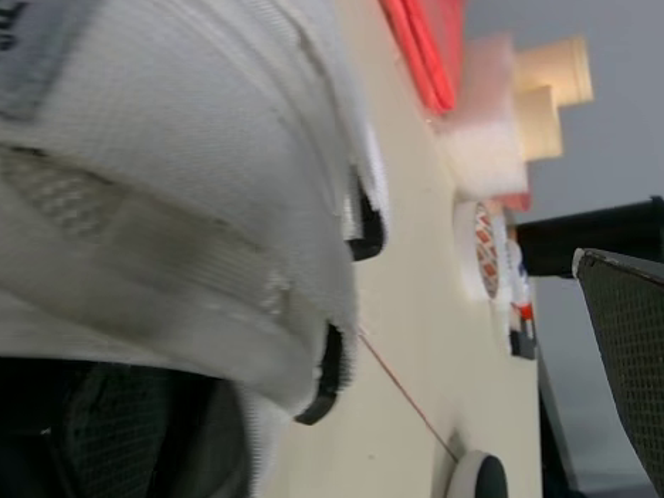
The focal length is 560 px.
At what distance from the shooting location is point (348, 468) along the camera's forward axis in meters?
0.228

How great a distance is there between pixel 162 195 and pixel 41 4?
0.027 metres

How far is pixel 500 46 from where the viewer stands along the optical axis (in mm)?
469

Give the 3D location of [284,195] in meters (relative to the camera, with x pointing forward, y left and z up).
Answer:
(0.072, 0.006, 0.007)

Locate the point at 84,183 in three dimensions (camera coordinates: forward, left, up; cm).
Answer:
(6.0, 2.7, 0.7)

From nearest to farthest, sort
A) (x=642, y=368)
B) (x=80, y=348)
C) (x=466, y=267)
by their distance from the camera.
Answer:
1. (x=80, y=348)
2. (x=642, y=368)
3. (x=466, y=267)

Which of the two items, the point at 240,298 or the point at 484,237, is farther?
the point at 484,237

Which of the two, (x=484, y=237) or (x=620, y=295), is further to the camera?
(x=484, y=237)

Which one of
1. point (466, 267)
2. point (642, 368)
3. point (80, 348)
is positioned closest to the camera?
point (80, 348)

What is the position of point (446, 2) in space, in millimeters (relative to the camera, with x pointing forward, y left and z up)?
(420, -88, 190)

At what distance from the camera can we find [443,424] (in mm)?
351

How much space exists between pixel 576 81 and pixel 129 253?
47.3cm

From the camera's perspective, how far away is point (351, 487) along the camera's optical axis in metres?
0.229

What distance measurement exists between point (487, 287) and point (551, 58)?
196 millimetres

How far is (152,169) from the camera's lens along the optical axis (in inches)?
2.39

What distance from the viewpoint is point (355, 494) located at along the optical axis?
0.232 m

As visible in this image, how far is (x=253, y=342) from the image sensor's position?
67 mm

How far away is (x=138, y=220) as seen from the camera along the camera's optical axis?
0.202ft

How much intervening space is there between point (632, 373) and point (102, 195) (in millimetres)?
76

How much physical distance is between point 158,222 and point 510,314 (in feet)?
1.867

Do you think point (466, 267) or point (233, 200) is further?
point (466, 267)

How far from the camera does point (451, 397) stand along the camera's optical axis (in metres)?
0.374

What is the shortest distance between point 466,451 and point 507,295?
0.561 feet
